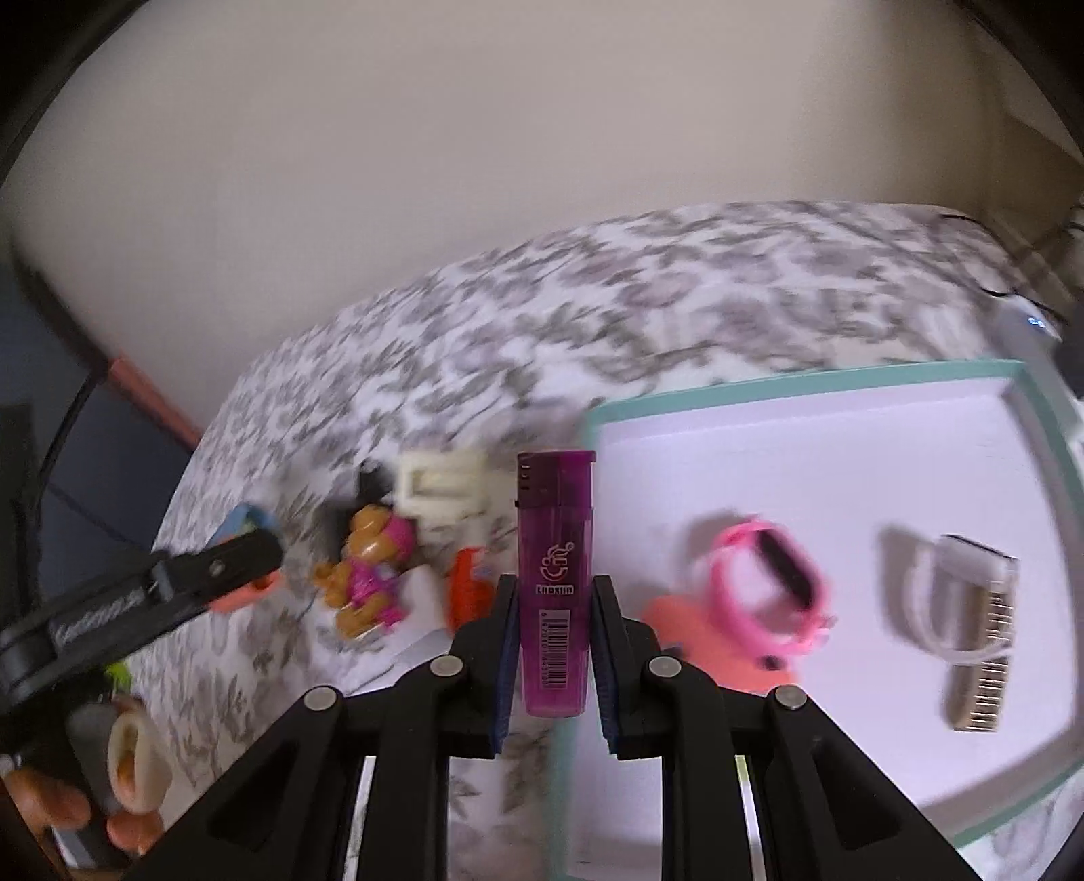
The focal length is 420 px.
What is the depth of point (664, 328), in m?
0.27
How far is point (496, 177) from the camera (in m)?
0.39
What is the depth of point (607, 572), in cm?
19.7
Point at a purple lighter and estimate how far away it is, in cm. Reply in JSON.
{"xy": [555, 481], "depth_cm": 10.5}
